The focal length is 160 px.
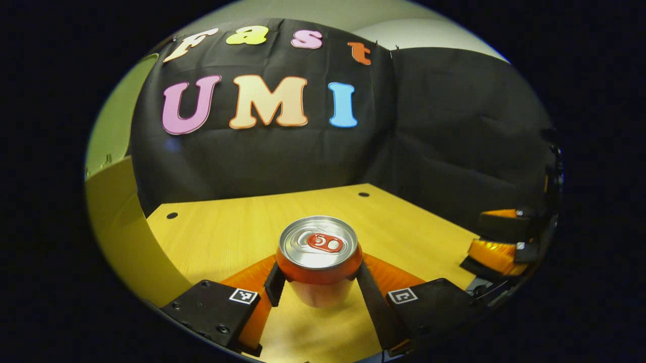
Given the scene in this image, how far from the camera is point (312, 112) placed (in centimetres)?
64.9

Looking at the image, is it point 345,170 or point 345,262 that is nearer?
point 345,262

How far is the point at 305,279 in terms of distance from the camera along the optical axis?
95mm

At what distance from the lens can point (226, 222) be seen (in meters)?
0.413

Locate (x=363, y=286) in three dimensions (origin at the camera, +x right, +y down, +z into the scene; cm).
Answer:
(3.1, 8.9, 9.6)

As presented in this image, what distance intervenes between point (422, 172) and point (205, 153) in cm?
107.2

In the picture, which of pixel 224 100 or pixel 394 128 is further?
pixel 394 128

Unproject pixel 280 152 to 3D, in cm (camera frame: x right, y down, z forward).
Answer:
(-17.4, -14.4, 63.4)

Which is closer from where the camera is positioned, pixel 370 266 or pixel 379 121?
pixel 370 266

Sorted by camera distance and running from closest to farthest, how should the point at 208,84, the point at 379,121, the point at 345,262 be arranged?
the point at 345,262 < the point at 208,84 < the point at 379,121

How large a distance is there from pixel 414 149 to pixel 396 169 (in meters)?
0.182

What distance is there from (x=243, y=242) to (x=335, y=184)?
552 mm

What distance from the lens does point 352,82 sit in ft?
2.274

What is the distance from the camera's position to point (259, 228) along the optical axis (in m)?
0.405

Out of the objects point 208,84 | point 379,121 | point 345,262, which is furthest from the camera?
point 379,121

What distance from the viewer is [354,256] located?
10.7cm

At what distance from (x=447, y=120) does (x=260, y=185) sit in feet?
3.356

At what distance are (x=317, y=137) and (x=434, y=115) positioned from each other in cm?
68.0

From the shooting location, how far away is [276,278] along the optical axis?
0.099 meters

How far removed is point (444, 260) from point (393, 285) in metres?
0.327

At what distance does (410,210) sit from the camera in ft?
1.776

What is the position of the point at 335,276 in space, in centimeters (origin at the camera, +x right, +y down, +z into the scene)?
(0.9, 7.4, 9.5)

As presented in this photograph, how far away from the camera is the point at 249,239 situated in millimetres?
351
